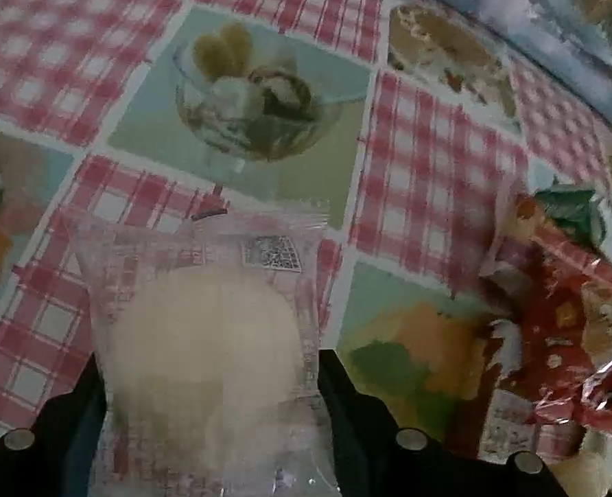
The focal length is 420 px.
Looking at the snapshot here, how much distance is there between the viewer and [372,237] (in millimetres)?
192

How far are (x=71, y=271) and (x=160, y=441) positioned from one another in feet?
0.306

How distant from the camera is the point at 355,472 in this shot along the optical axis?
76mm

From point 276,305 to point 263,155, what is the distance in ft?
0.351

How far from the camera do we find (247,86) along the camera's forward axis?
0.203 meters

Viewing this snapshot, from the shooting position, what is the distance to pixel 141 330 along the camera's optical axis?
0.083 meters

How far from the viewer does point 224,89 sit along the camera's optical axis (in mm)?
197

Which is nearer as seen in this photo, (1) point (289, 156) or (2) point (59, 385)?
(2) point (59, 385)

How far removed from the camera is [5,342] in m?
0.123

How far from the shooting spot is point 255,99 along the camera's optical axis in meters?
0.201

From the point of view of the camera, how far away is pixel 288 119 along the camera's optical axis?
20.2cm

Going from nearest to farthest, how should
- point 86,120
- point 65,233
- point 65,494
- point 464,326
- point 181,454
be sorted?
point 65,494 → point 181,454 → point 65,233 → point 86,120 → point 464,326

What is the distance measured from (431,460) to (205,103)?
17.8 cm

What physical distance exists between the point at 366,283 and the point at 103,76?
0.160 m

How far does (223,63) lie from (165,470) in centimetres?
19.4

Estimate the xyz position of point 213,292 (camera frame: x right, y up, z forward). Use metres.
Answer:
(-0.020, -0.010, 0.090)

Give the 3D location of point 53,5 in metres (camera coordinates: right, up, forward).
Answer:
(-0.142, 0.149, 0.187)

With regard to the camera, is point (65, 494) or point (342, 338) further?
point (342, 338)

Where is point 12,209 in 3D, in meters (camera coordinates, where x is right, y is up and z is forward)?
(-0.120, 0.017, 0.142)

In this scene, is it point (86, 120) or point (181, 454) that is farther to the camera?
point (86, 120)

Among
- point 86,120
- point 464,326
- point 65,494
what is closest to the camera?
point 65,494

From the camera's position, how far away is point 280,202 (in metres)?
0.183

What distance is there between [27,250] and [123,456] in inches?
4.09
